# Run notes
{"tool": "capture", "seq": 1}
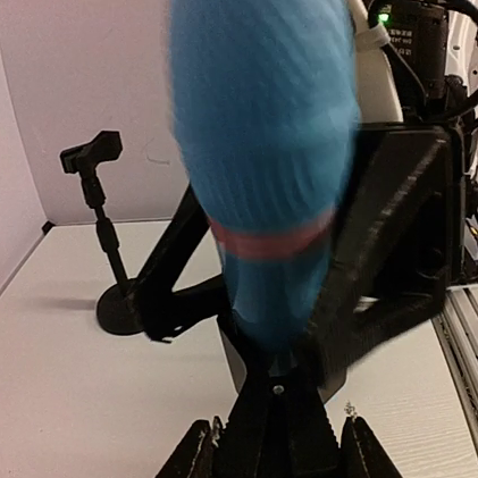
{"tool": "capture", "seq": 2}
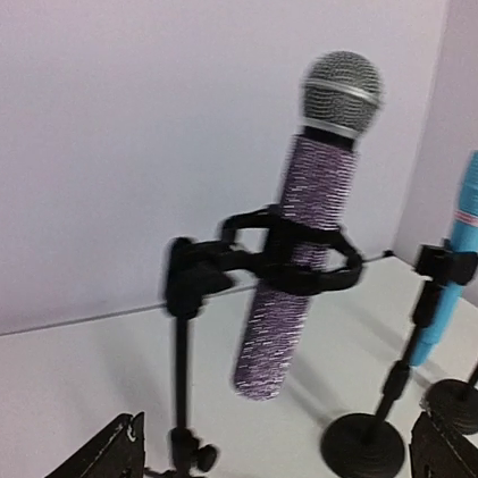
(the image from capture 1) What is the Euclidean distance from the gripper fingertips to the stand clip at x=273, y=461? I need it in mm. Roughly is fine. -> 8 mm
